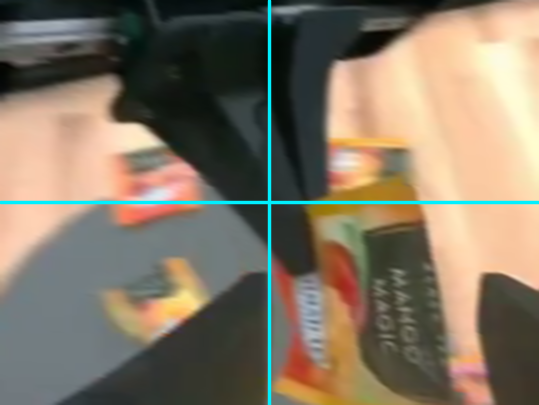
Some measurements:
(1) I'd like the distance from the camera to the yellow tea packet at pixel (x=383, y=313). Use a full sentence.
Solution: The picture puts the yellow tea packet at pixel (x=383, y=313) at a depth of 15.4 centimetres.
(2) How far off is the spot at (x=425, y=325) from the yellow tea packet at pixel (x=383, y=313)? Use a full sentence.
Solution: Measured in 3D, the distance from the yellow tea packet at pixel (x=383, y=313) to the spot at (x=425, y=325) is 1.4 centimetres.
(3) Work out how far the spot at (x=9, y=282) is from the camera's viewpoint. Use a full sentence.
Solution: The depth at the spot at (x=9, y=282) is 50.7 centimetres.
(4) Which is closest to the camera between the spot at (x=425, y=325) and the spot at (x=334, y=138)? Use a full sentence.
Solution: The spot at (x=425, y=325) and the spot at (x=334, y=138) differ in depth, and the closer of them is the spot at (x=425, y=325).
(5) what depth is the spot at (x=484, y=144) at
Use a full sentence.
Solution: The z-distance from the camera to the spot at (x=484, y=144) is 50.3 centimetres.
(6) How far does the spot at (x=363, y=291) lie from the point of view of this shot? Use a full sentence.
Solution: The estimated depth of the spot at (x=363, y=291) from the camera is 16.1 centimetres.
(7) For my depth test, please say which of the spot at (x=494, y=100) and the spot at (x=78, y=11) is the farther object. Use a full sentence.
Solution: Checking the spot at (x=494, y=100) against the spot at (x=78, y=11), the farther from the camera turns out to be the spot at (x=494, y=100).
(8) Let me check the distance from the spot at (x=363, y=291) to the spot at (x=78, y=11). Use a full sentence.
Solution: distance from the spot at (x=363, y=291) to the spot at (x=78, y=11) is roughly 10.8 centimetres
